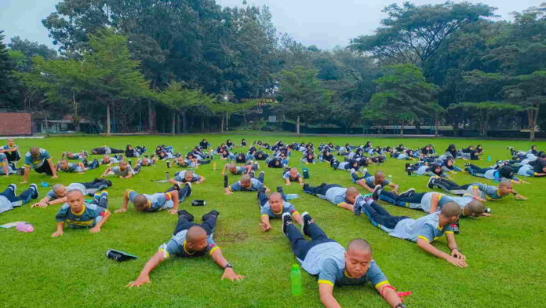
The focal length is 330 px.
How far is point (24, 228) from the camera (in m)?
6.736
